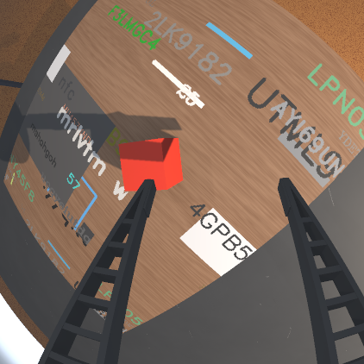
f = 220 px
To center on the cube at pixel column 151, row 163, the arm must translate left.
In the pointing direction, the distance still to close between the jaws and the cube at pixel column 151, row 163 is 1.1 in.
